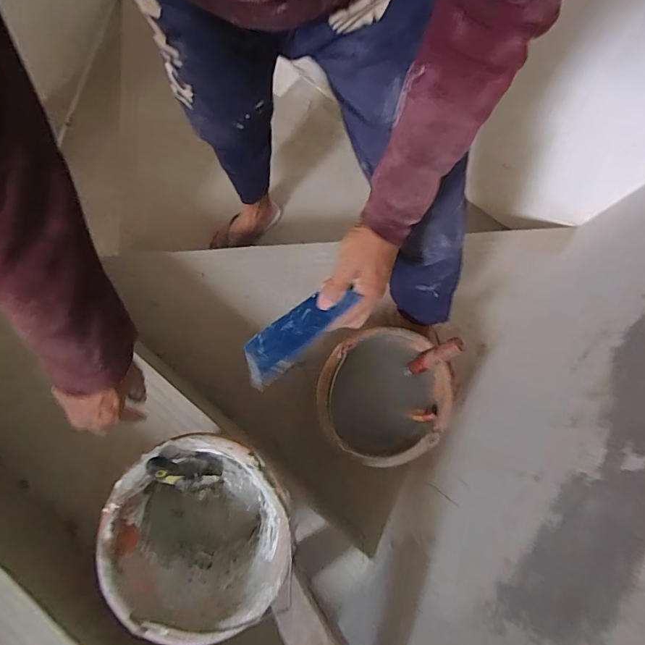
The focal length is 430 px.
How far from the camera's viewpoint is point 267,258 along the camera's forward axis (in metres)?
1.029

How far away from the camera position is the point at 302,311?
512 millimetres

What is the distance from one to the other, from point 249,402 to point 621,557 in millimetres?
746

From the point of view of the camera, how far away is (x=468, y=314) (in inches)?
40.33

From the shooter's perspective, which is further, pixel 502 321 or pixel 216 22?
pixel 502 321

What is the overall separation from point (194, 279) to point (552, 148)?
82.7 centimetres

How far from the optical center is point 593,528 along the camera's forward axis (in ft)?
1.216

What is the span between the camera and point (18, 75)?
0.907ft

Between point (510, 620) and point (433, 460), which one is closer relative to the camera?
point (510, 620)

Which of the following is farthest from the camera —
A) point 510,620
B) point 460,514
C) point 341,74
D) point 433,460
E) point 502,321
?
point 502,321

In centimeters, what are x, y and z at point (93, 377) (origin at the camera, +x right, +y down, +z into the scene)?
(-21.8, 5.1, 40.1)

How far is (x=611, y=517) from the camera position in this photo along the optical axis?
1.198ft

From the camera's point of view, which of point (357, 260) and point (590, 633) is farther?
point (357, 260)

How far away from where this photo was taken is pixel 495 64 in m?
0.346

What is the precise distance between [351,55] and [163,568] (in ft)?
2.337

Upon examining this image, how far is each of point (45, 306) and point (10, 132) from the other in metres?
0.133

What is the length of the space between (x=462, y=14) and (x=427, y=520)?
626mm

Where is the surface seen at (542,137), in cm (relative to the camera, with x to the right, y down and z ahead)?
(47.1, -40.0, 92.4)

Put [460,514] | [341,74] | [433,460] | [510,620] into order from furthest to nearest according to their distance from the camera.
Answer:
[433,460]
[460,514]
[341,74]
[510,620]

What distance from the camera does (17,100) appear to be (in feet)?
0.925

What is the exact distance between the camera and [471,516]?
0.558 m

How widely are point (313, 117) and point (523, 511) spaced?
1.165 metres

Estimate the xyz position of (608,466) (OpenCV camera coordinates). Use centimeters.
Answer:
(26.6, 13.4, 41.0)
